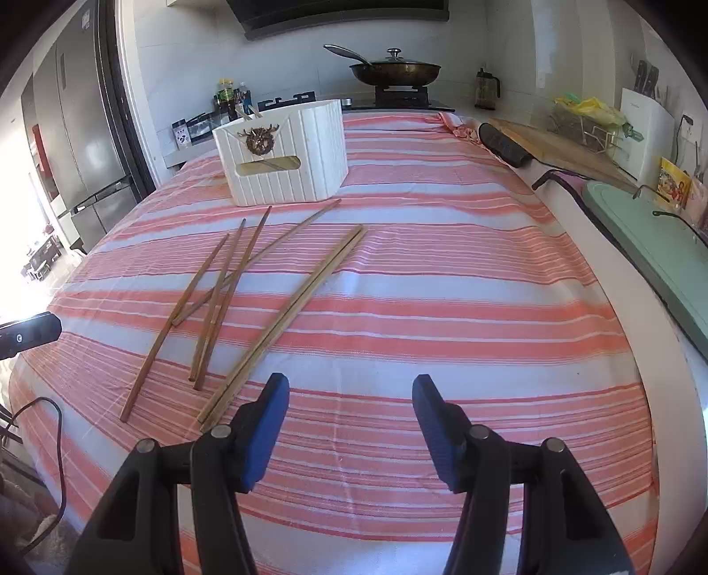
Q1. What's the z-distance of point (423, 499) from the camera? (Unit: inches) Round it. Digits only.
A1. 4

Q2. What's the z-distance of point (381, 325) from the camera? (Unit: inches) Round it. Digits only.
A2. 7

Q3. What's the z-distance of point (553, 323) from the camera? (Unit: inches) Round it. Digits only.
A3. 7

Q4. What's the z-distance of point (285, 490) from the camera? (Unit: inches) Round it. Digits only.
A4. 5

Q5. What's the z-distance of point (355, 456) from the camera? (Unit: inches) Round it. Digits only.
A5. 5

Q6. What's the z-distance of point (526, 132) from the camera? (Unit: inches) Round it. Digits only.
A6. 14

